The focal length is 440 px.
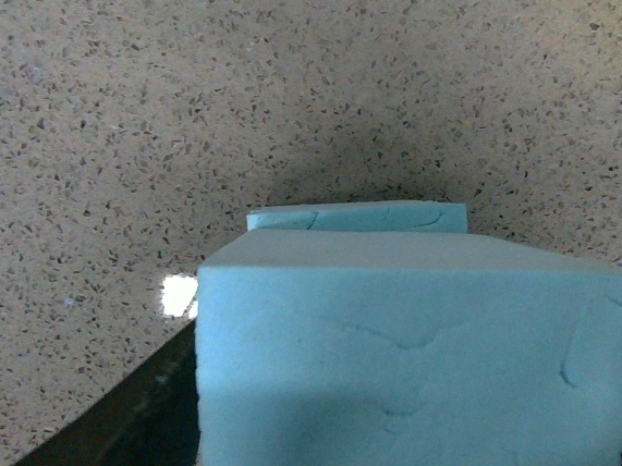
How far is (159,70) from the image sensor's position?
0.558 ft

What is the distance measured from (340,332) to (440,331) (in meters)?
0.014

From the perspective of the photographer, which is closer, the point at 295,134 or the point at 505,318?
the point at 505,318

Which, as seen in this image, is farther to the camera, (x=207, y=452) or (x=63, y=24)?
(x=63, y=24)

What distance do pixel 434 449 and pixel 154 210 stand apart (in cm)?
14.3

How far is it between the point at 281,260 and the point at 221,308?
11mm

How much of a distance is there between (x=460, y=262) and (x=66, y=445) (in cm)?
6.3

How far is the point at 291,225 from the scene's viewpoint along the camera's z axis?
4.45 inches

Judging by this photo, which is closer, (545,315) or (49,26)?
(545,315)

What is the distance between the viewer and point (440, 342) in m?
0.060

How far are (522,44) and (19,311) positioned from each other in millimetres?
228

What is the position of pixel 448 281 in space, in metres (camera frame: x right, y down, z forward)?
(0.019, 0.007, 0.059)

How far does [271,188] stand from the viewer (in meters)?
0.174

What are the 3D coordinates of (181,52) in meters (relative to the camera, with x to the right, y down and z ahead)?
(-0.050, -0.069, 0.170)

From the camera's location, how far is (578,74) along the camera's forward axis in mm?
176

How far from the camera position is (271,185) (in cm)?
17.4

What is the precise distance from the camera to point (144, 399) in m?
0.069

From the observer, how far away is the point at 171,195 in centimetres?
17.3

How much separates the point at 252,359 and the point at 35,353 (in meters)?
0.155

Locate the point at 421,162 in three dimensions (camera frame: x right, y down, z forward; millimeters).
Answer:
(44, -28, 175)

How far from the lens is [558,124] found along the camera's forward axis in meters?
0.177
